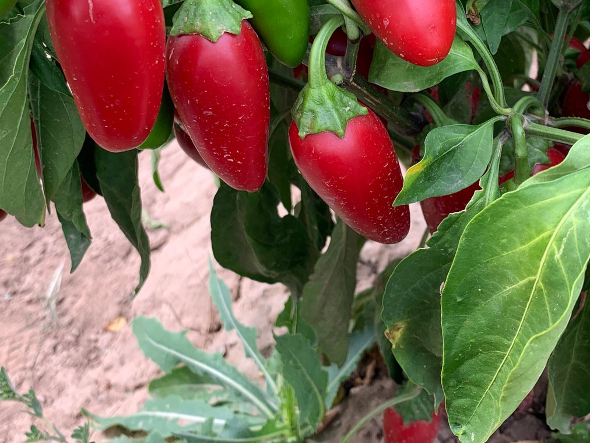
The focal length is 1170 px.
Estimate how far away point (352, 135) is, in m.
0.368
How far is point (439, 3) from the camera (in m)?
0.348
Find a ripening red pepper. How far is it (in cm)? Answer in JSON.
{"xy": [105, 32], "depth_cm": 31.9}
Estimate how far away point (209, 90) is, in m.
0.351
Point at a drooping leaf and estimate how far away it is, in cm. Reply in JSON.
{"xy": [512, 297], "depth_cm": 32.5}
